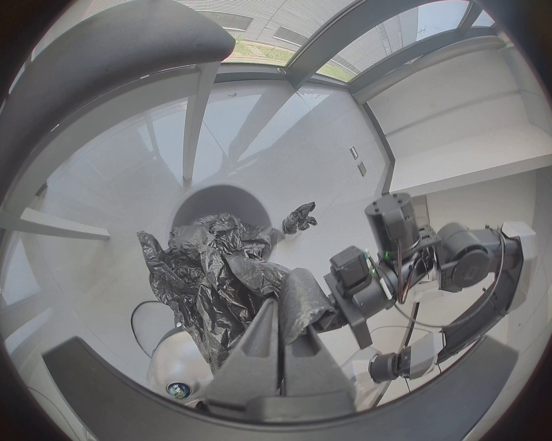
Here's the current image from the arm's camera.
Tell me how far into the scene pixel (176, 183) sits, measured from the camera. Answer in cm. Roughly is fine.
About 43 cm from the camera.

Can you estimate how far pixel (345, 148) is from pixel (214, 125) in cm? Roughly is fine.
About 103 cm apart.

Estimate the distance between the camera and pixel (281, 250). Answer in cm. Roughly is fine.
Somewhere near 63 cm.

how far is pixel (176, 183) from pixel (341, 196) in real life
Answer in cm. Roughly is fine.
They're about 92 cm apart.

Give the 3D distance separating pixel (260, 183) and pixel (281, 250). Answer in cm. Roughly is fine.
Somewhere around 30 cm.

Which object has the greater depth, pixel (214, 125) or pixel (341, 196)?
I think pixel (341, 196).

Work out how much farther pixel (317, 112) lies from the camera than pixel (260, 183) does. Answer in cm. Roughly is fine.
Around 35 cm, I think.

